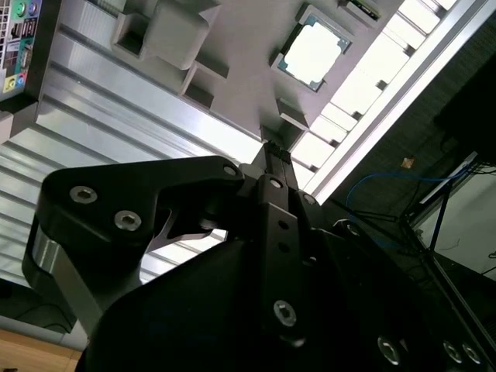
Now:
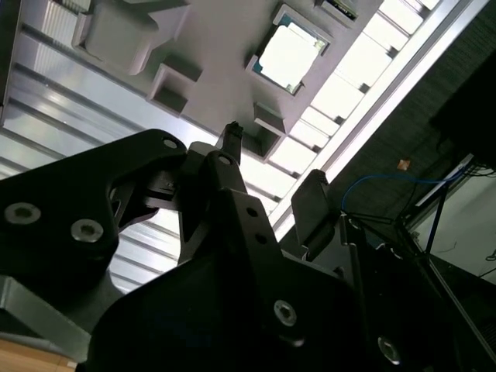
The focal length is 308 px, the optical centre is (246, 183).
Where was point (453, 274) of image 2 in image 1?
[456, 272]
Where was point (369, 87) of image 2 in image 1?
[386, 84]
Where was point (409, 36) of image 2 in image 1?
[426, 36]
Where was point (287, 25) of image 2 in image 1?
[312, 25]
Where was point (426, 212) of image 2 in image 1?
[430, 210]
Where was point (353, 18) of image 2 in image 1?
[376, 18]
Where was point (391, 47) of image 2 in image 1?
[409, 46]
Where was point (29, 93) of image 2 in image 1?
[63, 90]
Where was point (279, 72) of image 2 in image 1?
[303, 69]
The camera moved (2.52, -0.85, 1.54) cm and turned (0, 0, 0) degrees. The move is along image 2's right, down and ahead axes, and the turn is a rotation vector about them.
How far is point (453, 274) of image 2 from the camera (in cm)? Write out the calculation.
Match in image 1: (456, 272)
Lens distortion: small
Without the rotation = (456, 272) rotated by (0, 0, 0) degrees = (456, 272)
Disparity in x = 456 - 453 = 3 px, too small to triangulate
Depth ≈ 150.5 cm
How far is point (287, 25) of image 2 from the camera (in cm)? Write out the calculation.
Match in image 1: (312, 25)
Lens distortion: small
Without the rotation = (312, 25) rotated by (0, 0, 0) degrees = (312, 25)
Disparity in x = 312 - 287 = 25 px
Pixels from centre = 312 - 246 = 66 px
Depth = (focal length * move right - pixels from centre * move ahead) / disparity = (308 * 2.52 - 66 * 1.54) / 25 = (776.16 - 101.64) / 25 = 674.52 / 25 = 27.0 cm
